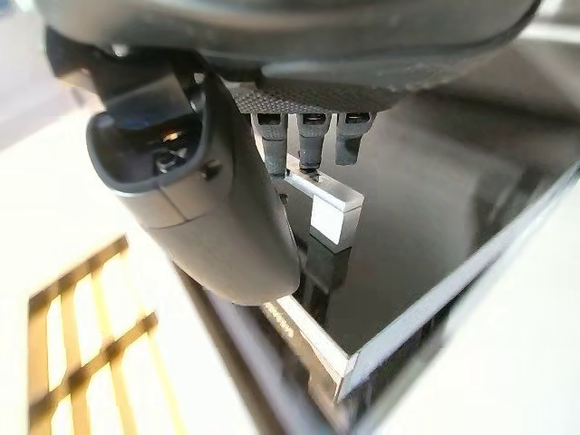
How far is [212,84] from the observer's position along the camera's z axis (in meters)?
0.06

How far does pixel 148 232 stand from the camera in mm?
64

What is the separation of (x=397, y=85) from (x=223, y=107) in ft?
0.14

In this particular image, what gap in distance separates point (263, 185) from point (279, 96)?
0.03 m

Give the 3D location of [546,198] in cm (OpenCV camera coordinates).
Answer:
(24.0, -2.6, 25.6)

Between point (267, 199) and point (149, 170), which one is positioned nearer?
point (149, 170)

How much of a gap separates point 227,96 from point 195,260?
0.134 feet

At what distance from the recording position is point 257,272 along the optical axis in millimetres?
80

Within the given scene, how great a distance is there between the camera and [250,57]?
6.1 cm

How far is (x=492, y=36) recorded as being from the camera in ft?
0.17

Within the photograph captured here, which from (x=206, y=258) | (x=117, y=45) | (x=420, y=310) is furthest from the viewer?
(x=420, y=310)

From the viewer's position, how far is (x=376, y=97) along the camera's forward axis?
0.246 ft

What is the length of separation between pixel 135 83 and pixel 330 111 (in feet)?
0.18

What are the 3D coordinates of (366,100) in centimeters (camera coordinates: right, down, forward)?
(2.2, -3.5, 7.7)

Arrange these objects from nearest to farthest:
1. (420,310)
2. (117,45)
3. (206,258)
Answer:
(117,45) < (206,258) < (420,310)

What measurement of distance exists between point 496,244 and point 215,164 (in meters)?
0.28

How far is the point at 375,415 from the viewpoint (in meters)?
0.21

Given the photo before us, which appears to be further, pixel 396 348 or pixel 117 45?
pixel 396 348

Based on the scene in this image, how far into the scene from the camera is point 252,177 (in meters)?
0.07

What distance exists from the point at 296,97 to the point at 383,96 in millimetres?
24

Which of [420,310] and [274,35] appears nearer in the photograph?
[274,35]

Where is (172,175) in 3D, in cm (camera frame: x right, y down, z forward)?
(-2.2, -1.0, 5.2)

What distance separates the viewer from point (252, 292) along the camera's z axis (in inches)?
3.35
